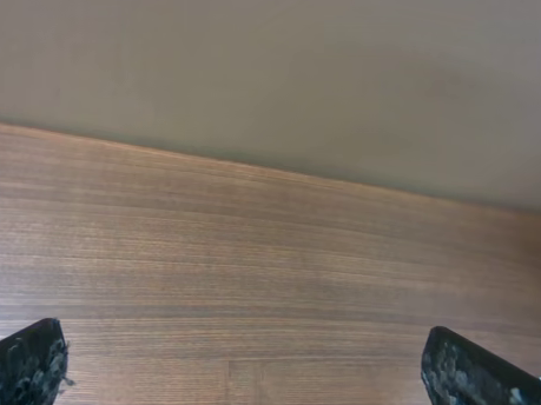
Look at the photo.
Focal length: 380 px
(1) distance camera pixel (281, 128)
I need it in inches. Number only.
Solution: 21.2
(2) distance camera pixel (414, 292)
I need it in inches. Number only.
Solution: 21.0
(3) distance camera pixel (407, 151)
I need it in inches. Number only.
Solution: 23.6
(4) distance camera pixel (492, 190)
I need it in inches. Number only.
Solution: 27.4
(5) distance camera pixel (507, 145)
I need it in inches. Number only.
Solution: 23.9
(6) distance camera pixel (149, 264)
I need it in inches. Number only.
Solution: 16.9
